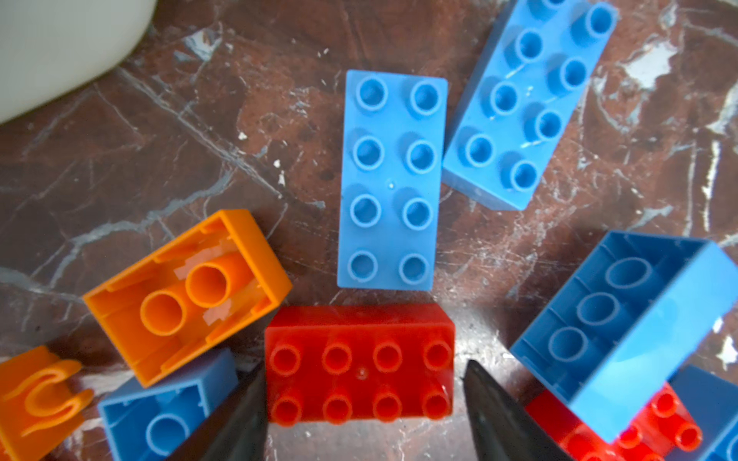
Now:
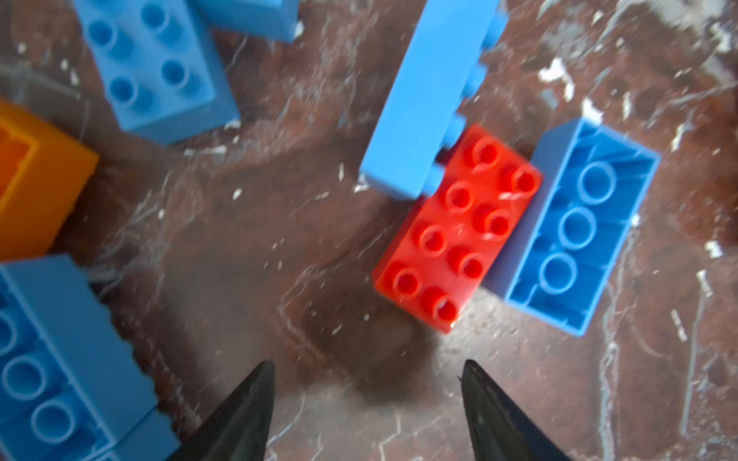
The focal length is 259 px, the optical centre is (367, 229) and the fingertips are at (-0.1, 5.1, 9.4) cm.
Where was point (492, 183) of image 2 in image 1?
[656, 426]
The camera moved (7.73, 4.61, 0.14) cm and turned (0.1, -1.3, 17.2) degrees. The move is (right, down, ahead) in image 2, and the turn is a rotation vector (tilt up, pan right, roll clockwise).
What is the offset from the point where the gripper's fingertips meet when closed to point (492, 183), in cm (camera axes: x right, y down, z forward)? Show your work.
Match in image 1: (656, 426)
Lens distortion: small
Without the rotation = (656, 426) rotated by (-0.1, 1.3, -17.2) degrees = (717, 334)
Parallax in x = 717 − 492 = 225 px
Pixels from centre = 717 − 367 = 350 px
Depth = (focal length × move right − pixels from centre × move ahead) ÷ parallax = (259 × 7.73 − 350 × 0.14) ÷ 225 = (2002.07 − 49) ÷ 225 = 1953.07 ÷ 225 = 8.7 cm
Right of the camera = (x − centre x) × depth ÷ focal length = (492 − 367) × 8.7 ÷ 259 = 4.2 cm
Down from the camera = (y − centre y) × depth ÷ focal length = (183 − 229) × 8.7 ÷ 259 = -1.5 cm
From the fingertips = (right, down, depth) − fingertips = (4.2, -1.5, 8.7) − (-0.1, 5.1, 9.4) = (4.3, -6.6, -0.7) cm
Between the fingers? no
